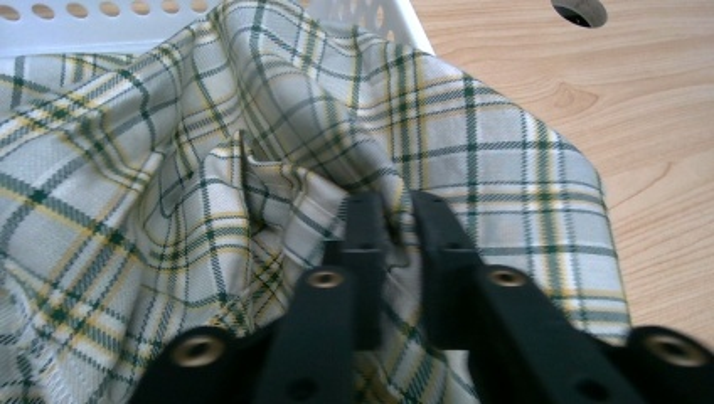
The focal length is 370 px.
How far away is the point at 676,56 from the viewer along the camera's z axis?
293mm

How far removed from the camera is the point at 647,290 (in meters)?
0.20

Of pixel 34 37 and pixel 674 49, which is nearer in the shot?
pixel 34 37

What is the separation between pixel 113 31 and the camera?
0.20 meters

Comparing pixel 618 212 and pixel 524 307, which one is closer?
pixel 524 307

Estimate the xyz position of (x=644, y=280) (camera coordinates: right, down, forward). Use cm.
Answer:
(15.8, 4.3, 19.9)

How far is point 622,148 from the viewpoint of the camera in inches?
9.45

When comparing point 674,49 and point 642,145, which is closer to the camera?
point 642,145

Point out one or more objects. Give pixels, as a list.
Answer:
- cloth (255, 127)

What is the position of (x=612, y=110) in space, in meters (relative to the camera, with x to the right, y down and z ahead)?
(0.179, -0.065, 0.255)

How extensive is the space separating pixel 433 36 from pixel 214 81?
0.561ft

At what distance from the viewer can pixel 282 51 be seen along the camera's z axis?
130 millimetres

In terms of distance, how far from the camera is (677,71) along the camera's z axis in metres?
0.28

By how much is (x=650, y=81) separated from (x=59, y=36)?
39.1cm

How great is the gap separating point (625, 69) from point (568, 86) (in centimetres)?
6.0

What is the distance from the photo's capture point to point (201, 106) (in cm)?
15.3

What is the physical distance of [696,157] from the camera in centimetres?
24.7

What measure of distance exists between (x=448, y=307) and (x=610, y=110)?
0.25 metres
